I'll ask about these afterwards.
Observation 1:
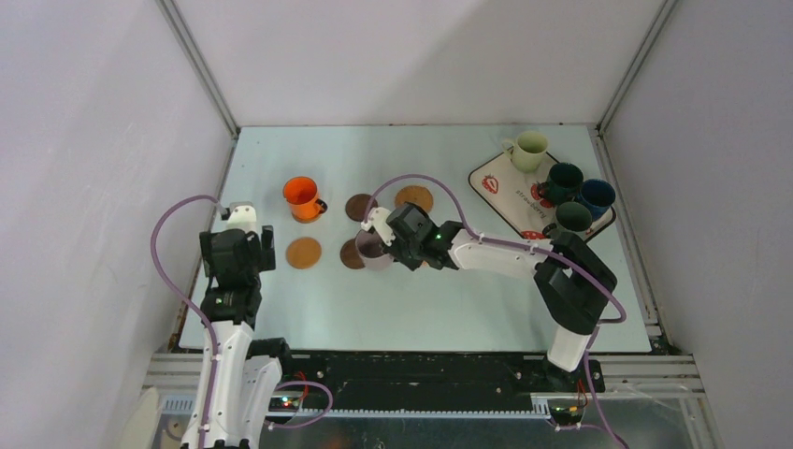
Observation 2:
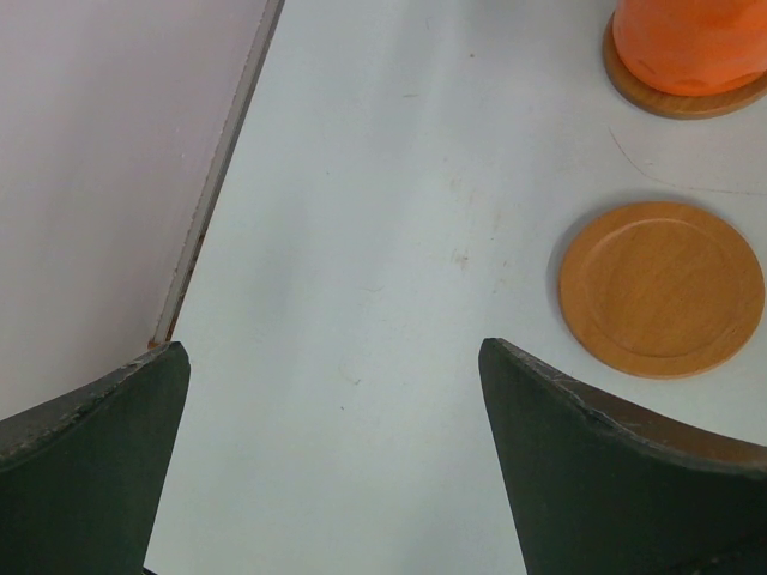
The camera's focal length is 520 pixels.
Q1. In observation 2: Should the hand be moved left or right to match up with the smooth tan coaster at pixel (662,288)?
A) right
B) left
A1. A

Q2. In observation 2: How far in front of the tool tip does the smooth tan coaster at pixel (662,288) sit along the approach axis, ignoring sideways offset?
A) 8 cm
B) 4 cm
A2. A

